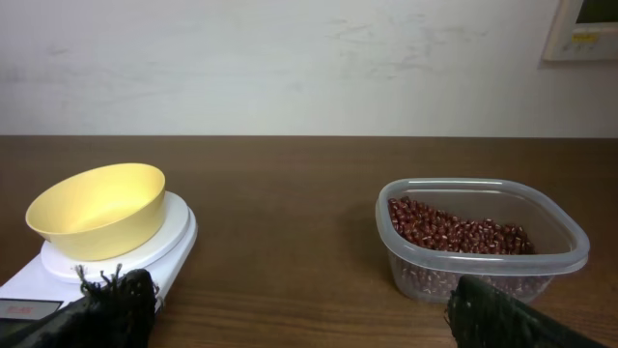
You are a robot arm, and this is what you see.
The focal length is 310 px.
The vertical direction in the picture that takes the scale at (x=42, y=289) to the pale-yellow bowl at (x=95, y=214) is up.
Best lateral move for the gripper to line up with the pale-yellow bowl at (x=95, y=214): left.
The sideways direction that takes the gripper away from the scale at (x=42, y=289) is right.
